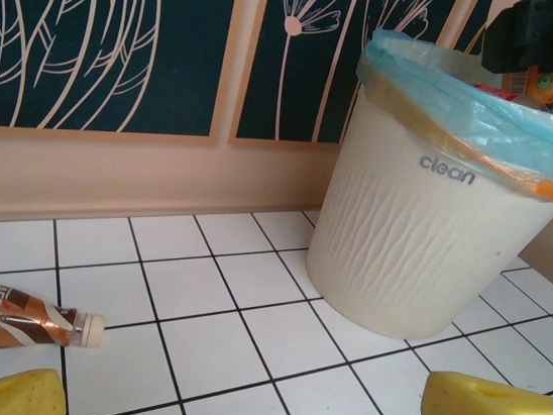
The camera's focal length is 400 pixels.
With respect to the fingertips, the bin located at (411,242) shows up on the right side of the frame.
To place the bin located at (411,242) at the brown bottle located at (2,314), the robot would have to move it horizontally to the left in the image.
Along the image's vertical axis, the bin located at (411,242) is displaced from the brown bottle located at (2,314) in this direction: up.
